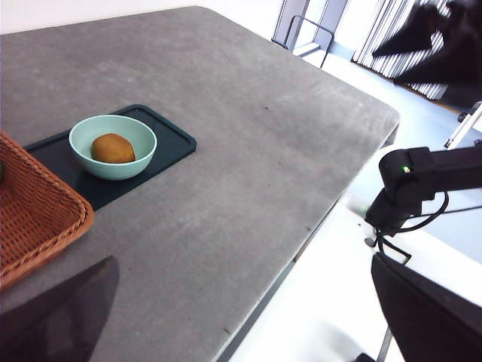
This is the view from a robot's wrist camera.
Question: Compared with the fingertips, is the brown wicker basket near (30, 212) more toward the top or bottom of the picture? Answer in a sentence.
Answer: The brown wicker basket near (30, 212) is nearer the top of the picture than the fingertips.

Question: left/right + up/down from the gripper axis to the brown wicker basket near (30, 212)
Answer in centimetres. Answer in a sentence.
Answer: Aligning the claw with the brown wicker basket near (30, 212) in gripper coordinates takes 27.8 cm left and 12.1 cm down.

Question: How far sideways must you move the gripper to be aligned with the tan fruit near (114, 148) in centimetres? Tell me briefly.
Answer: 19.9 cm left, roughly.

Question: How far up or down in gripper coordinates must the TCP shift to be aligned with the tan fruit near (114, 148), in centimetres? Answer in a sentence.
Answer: The up/down offset of the tan fruit near (114, 148) from the tool axis, in gripper coordinates, is 6.2 cm down.

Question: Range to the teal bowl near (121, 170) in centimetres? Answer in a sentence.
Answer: The camera is 50.3 cm from the teal bowl near (121, 170).

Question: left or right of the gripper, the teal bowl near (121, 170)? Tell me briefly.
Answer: Left, judging by the image.

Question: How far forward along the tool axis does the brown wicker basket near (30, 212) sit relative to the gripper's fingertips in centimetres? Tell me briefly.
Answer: 29.4 cm from the fingertips.

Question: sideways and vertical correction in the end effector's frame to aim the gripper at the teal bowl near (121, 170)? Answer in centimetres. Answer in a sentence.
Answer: The sideways and vertical offset from the gripper's axis to the teal bowl near (121, 170) is 18.5 cm left and 8.9 cm down.

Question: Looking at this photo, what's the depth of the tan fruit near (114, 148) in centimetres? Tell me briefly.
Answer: Around 51.4 cm.

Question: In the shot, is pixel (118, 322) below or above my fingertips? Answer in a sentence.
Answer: Pixel (118, 322) appears below the fingertips in the shot.

